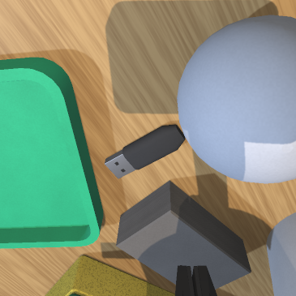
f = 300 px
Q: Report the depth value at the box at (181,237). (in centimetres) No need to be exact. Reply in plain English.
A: In this image, the depth of the box at (181,237) is roughly 16 cm.
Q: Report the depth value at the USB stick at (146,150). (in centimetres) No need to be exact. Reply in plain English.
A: In this image, the depth of the USB stick at (146,150) is roughly 14 cm.
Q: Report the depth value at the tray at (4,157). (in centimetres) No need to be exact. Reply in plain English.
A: In this image, the depth of the tray at (4,157) is roughly 16 cm.
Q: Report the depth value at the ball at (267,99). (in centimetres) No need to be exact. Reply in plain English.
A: In this image, the depth of the ball at (267,99) is roughly 8 cm.
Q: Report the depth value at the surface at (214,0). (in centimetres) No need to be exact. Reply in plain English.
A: In this image, the depth of the surface at (214,0) is roughly 11 cm.
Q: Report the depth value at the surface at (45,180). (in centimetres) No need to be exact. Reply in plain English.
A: In this image, the depth of the surface at (45,180) is roughly 16 cm.
